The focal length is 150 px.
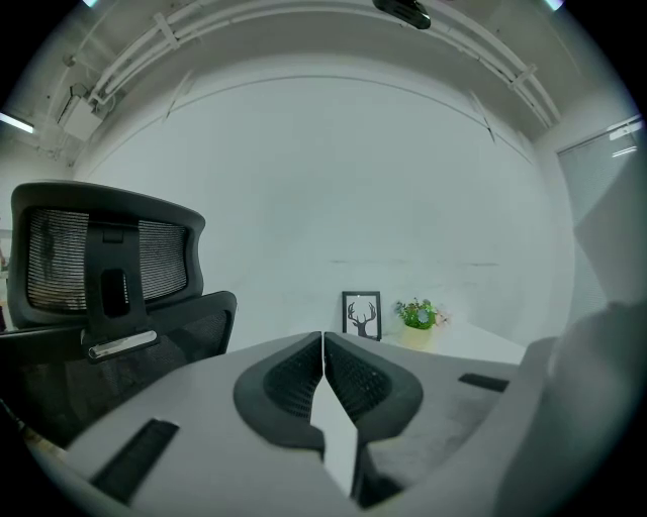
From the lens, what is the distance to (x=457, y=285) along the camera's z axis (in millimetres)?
586

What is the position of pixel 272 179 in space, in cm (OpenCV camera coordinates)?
(-20.8, -33.6, 58.3)

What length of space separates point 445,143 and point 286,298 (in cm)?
115.5

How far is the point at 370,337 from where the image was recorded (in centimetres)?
52.3

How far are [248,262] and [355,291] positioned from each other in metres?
0.441

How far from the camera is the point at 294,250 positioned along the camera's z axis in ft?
1.913

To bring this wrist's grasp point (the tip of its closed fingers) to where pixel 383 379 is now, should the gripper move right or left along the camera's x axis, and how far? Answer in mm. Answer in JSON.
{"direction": "right", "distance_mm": 20}

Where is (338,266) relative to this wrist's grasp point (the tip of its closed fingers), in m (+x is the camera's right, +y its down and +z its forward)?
(0.055, -0.025, 0.474)

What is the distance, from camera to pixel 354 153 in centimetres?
58.7

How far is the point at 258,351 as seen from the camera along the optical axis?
7.5cm

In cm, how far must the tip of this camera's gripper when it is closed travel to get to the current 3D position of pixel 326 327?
51.8

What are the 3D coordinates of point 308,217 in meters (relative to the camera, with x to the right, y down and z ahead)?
(-0.051, -0.162, 0.585)

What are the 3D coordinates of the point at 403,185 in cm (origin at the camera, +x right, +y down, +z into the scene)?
(36.2, -32.6, 58.9)

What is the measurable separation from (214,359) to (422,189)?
0.826 m

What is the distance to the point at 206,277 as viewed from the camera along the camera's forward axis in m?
0.577

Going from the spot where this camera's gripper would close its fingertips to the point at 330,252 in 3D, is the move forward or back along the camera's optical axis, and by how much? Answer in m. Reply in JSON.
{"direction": "forward", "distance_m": 0.474}

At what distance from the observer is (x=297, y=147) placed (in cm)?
58.4

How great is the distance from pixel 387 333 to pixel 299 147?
2.928 ft

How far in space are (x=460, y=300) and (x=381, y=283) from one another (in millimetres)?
454

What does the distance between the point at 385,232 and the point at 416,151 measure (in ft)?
1.539

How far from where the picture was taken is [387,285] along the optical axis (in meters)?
0.584

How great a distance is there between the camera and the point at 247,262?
1.905 ft
